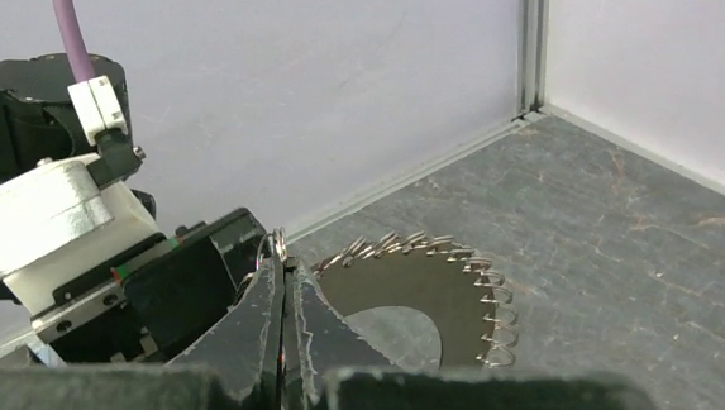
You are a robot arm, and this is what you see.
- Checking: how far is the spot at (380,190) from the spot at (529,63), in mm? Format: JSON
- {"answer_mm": 317}
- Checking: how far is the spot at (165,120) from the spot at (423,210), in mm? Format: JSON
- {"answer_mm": 354}
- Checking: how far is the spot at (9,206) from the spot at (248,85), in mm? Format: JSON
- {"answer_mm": 535}
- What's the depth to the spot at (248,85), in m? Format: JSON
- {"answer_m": 0.682}
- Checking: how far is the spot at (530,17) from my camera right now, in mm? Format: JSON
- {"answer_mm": 837}
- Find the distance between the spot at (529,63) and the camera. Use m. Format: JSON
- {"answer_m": 0.888}
